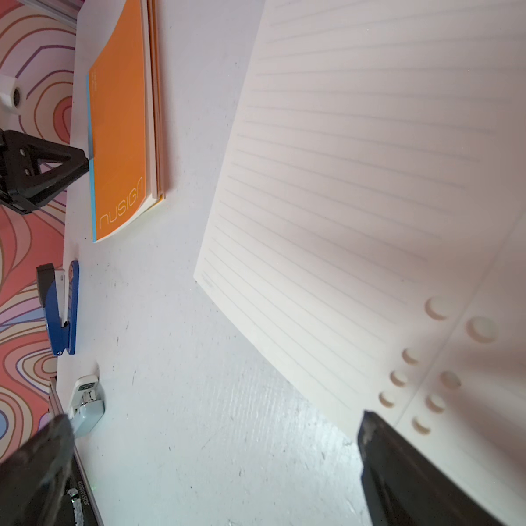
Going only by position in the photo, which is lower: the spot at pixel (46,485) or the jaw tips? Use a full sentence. The spot at pixel (46,485) is lower in the photo.
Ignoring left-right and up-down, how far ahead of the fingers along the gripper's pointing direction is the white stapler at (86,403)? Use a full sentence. The gripper's remaining advance to be level with the white stapler at (86,403) is 202 mm.
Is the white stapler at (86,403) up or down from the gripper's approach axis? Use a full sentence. In the tool frame, the vertical direction toward the white stapler at (86,403) is down.
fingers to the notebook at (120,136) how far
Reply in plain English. Straight-line range from the fingertips to the notebook at (120,136): 301 mm.
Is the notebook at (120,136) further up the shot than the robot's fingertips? Yes.
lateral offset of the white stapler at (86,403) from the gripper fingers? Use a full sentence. The off-center distance of the white stapler at (86,403) from the gripper centerline is 175 mm to the left.
